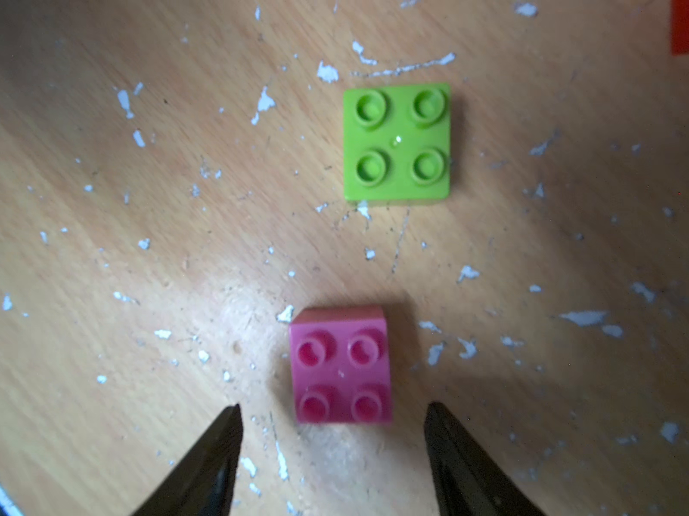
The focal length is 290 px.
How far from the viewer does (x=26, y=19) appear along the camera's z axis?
11.1 centimetres

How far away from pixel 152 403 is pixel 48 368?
0.167 feet

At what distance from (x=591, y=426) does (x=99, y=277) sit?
0.20m

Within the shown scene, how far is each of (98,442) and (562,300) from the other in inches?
7.65

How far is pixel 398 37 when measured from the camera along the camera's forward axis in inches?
4.14

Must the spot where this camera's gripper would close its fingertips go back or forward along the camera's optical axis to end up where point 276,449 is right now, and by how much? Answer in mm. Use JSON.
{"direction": "forward", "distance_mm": 20}

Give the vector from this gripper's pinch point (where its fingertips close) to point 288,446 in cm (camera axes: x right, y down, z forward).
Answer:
(-1.6, 2.1, 2.0)

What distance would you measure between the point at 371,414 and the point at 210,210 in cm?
9.1

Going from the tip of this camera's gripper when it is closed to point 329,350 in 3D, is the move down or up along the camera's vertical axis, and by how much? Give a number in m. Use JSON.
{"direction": "up", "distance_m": 0.023}

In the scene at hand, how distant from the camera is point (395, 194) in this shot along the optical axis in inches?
3.61

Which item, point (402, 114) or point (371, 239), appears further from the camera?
point (371, 239)

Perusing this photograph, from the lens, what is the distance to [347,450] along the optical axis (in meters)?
0.11

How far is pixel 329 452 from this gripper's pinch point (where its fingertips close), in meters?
0.03

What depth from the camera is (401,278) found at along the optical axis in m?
0.11

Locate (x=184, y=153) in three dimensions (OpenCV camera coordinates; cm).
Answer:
(-6.4, -3.9, 11.1)

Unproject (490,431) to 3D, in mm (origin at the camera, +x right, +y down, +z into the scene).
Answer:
(53, 59, 111)

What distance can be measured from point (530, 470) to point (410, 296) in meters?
0.07

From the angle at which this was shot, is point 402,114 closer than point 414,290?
Yes

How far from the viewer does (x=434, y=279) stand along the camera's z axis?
10.9cm

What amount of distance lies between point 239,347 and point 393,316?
0.06 m

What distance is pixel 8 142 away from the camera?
0.374 ft

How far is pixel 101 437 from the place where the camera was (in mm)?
119

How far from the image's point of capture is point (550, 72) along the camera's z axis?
0.340ft

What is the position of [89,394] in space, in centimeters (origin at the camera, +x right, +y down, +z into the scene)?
(-11.2, 5.5, 11.9)
